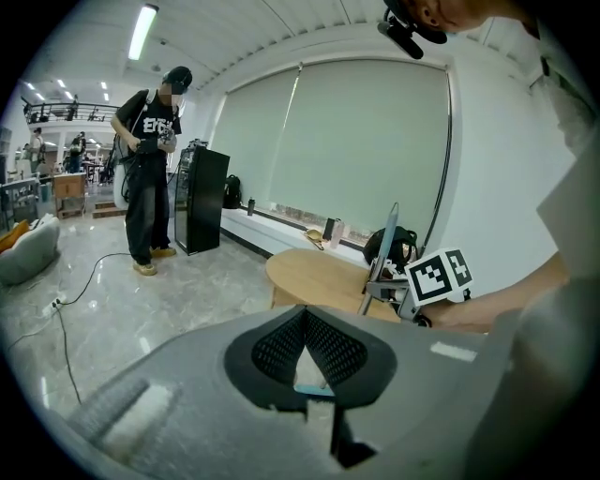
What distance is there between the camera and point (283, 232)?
1414mm

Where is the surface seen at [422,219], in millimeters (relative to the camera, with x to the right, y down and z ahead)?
(1009, -149, 978)

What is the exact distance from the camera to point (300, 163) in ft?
4.614

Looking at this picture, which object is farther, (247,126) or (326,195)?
(247,126)

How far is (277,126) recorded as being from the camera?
1464 mm

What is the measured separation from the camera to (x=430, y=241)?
935 millimetres

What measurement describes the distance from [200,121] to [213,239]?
258.9 centimetres

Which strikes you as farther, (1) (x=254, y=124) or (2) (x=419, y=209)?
(1) (x=254, y=124)

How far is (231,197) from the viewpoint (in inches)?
71.46

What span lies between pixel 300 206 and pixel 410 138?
123.4cm

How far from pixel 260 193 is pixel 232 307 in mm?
1372

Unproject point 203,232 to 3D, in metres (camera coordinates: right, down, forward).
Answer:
(-1.013, -0.047, 1.296)

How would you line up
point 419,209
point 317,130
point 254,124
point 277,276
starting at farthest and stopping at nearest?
1. point 254,124
2. point 317,130
3. point 419,209
4. point 277,276

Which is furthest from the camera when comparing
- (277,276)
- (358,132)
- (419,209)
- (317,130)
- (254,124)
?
(254,124)

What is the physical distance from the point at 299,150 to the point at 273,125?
58.2 centimetres

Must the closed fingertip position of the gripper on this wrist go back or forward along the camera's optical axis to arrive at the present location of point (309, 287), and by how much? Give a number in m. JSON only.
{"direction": "forward", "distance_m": 0.422}

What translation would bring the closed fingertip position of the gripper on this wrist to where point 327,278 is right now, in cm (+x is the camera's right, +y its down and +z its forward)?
(10.7, 13.4, 51.1)

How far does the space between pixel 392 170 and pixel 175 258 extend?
2.130 metres

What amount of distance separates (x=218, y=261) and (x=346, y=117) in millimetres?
1893

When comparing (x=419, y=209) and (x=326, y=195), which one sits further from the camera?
(x=326, y=195)

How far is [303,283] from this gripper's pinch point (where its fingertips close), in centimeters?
45.7

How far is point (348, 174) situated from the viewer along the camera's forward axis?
3.964 ft

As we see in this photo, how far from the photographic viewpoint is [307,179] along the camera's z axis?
1.398 meters

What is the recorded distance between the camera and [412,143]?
35.14 inches

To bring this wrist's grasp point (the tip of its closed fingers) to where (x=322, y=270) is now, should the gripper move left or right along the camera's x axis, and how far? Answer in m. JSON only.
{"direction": "right", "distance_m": 0.091}

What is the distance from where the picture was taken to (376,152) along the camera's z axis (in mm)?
1055

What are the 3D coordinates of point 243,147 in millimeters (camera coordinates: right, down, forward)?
(-849, -1302, 1766)
